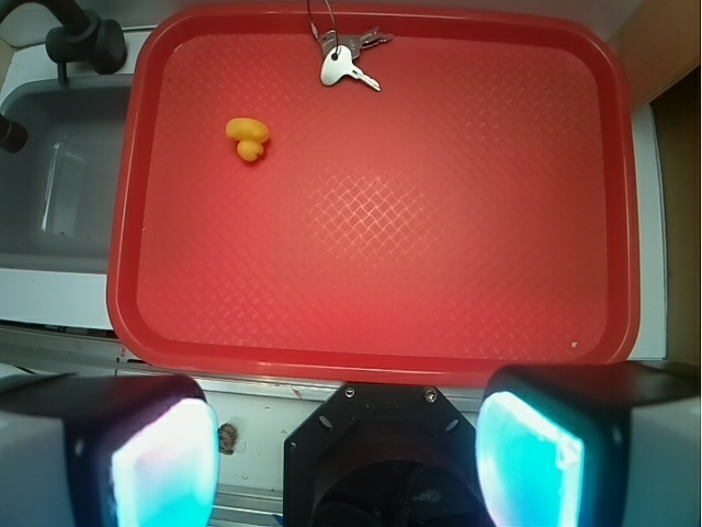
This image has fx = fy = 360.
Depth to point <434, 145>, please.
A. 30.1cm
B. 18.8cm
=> A
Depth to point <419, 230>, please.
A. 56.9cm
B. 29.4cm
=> B
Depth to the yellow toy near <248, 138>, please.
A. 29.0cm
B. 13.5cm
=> A
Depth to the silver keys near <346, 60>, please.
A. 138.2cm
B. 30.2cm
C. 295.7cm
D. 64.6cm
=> B
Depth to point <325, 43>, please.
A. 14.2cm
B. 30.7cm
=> B
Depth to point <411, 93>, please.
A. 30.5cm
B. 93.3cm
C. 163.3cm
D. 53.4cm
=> A
